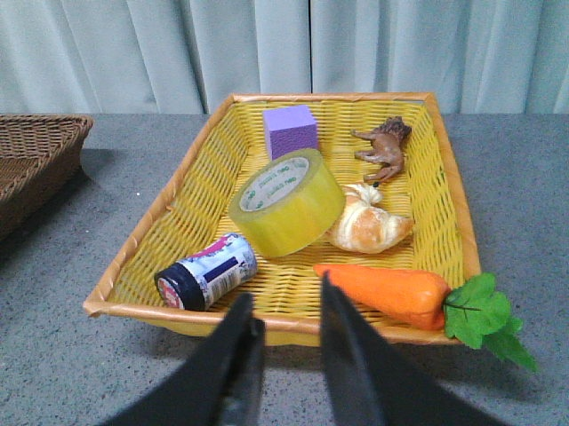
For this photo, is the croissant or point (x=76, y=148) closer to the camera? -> the croissant
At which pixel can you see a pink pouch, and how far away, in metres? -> This photo doesn't show any pink pouch.
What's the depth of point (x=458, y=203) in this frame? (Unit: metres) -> 0.395 m
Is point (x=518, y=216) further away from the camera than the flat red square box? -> The camera can't see the flat red square box from here.
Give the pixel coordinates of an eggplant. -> I don't see an eggplant.
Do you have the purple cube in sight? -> yep
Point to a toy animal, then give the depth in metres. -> (x=383, y=148), 0.541 m
